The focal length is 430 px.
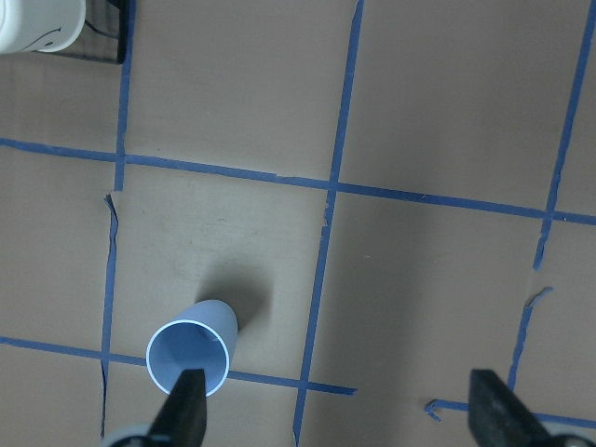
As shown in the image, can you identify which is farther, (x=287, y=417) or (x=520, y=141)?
(x=287, y=417)

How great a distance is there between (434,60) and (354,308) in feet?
0.944

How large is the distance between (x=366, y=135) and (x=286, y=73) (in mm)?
110

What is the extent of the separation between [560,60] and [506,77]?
0.059 meters

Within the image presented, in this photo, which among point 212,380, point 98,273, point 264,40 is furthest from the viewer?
point 98,273

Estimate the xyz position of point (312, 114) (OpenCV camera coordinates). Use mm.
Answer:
(11, -119, 472)

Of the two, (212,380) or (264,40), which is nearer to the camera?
(212,380)

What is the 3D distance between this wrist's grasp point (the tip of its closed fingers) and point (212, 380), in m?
0.296

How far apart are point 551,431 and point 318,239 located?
0.363m

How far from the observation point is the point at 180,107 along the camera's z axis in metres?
0.476

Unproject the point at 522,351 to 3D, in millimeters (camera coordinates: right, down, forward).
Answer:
(257, 150, 501)

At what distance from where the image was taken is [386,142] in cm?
47.4

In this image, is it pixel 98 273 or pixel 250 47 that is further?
pixel 98 273

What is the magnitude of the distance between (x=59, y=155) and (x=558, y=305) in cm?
59.4

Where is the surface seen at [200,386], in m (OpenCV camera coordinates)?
(-0.033, 0.052, 0.138)

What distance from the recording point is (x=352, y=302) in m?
0.501

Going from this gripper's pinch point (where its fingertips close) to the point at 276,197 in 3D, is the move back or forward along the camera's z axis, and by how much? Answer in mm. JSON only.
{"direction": "forward", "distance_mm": 326}

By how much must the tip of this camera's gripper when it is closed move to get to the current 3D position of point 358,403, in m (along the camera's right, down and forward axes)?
(0.055, 0.159, 0.357)

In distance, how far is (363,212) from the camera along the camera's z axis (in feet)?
1.594

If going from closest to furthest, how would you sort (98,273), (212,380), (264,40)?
(212,380)
(264,40)
(98,273)

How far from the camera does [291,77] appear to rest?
468 mm

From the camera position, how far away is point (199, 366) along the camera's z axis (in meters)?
0.457

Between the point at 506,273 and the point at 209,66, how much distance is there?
40.4cm

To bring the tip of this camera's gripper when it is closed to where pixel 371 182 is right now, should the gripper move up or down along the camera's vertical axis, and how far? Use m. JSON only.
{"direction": "up", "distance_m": 0.104}

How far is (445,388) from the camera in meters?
0.511

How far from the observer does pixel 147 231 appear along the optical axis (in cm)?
49.7

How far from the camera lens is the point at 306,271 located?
497 millimetres
